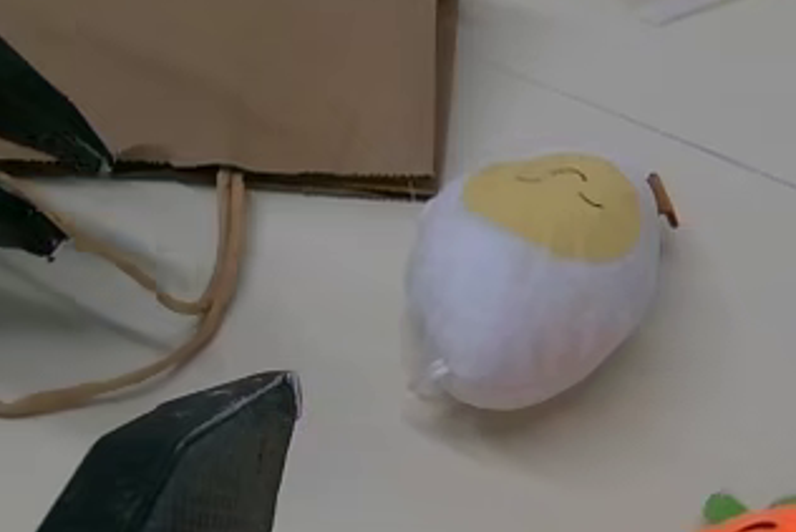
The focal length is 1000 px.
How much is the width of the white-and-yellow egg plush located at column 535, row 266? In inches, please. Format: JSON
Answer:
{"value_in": 2.5}
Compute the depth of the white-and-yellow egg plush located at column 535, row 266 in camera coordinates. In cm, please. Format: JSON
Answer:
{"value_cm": 24.1}
